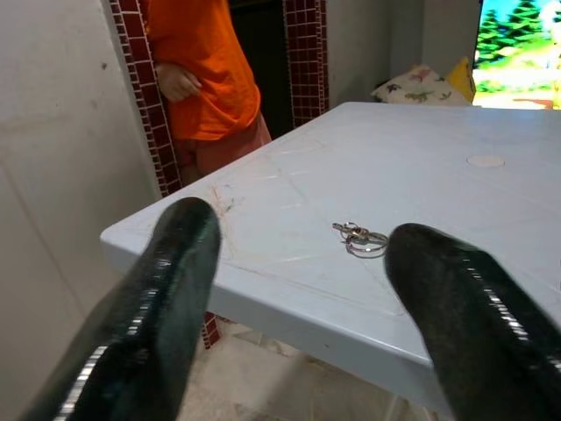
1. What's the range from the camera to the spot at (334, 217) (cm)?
Depth: 42.8cm.
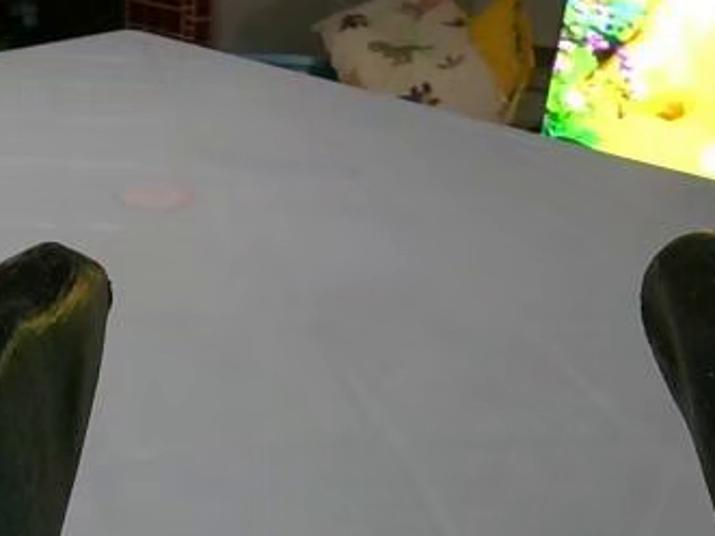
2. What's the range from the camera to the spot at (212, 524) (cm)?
Depth: 32.0cm.
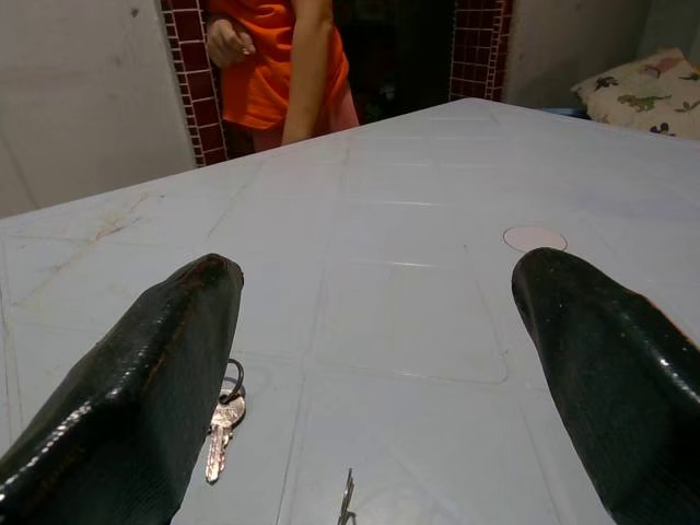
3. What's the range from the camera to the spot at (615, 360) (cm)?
Depth: 6.8cm.
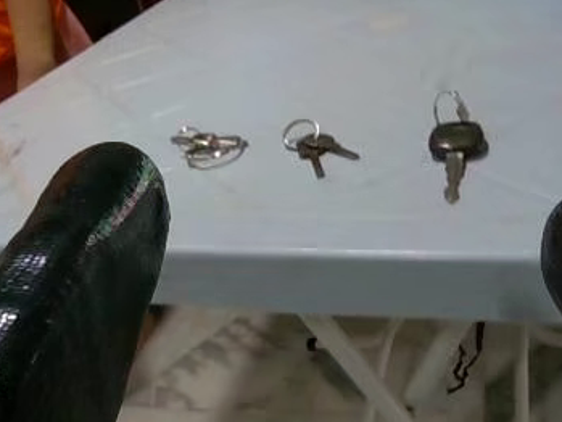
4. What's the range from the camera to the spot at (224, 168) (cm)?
Depth: 45.9cm.
